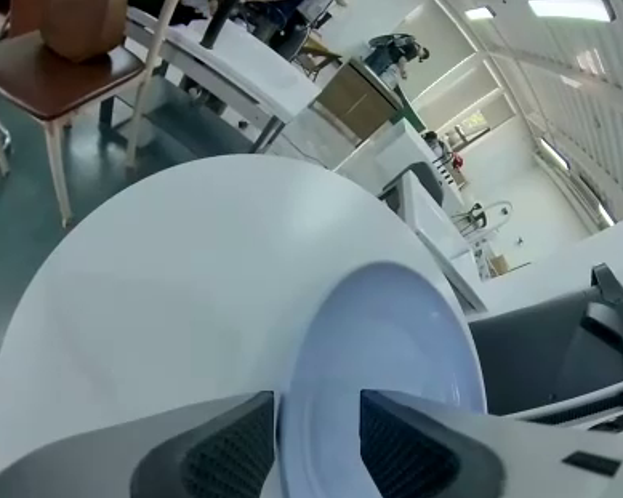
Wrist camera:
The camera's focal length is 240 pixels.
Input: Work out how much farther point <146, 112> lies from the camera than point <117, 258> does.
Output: 66.2 centimeters
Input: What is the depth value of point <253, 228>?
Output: 17.3 centimeters
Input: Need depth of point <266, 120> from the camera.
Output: 69.8 centimeters
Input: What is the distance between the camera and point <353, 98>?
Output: 241.6 centimeters
